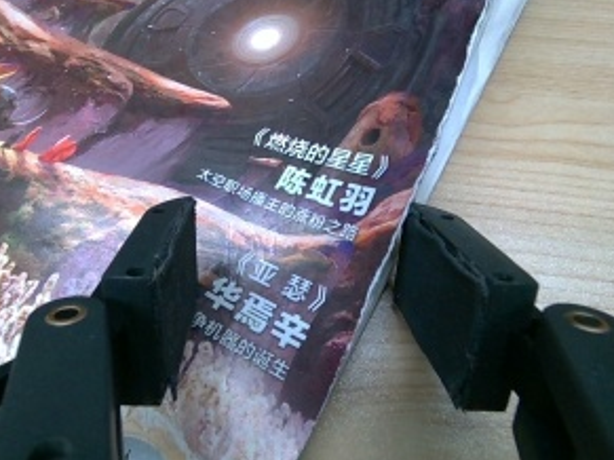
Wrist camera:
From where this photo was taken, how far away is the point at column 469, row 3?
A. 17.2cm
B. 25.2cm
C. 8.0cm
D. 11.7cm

D

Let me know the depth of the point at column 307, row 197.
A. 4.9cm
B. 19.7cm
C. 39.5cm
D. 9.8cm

D

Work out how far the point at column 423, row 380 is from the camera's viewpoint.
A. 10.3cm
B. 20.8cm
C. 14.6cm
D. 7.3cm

A

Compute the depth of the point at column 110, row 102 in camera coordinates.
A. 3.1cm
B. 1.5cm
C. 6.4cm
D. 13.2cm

D

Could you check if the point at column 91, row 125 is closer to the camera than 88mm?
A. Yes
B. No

B

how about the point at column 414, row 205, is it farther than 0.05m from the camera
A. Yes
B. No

A

